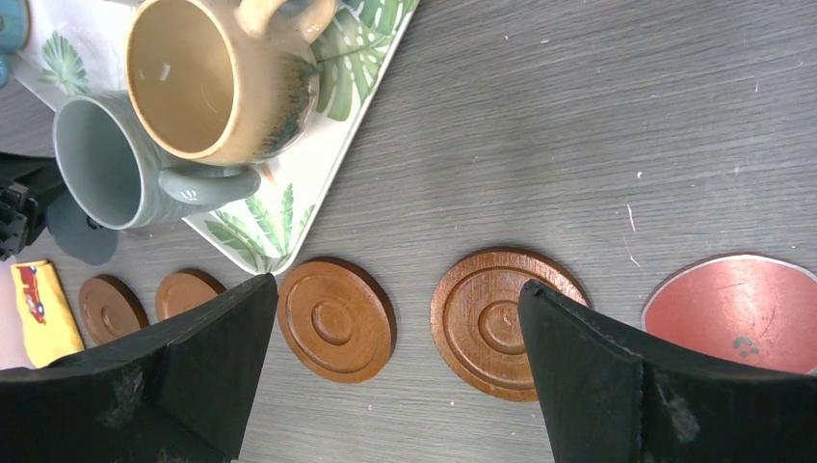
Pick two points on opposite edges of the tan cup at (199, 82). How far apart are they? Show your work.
Actual size: about 10.7 cm
Edge pixels: (128, 82), (317, 82)
Apparent size = 317 - 128 = 189 px
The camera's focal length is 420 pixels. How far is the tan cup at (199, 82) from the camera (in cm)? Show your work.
Depth = focal length * actual size / apparent size = 420 * 10.7 / 189 = 23.8 cm
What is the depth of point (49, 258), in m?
0.51
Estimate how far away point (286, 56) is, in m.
0.23
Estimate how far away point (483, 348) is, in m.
0.29
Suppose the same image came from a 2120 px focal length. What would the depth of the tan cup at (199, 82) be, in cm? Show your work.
Depth = focal length * actual size / apparent size = 2120 * 10.7 / 189 = 120.0 cm
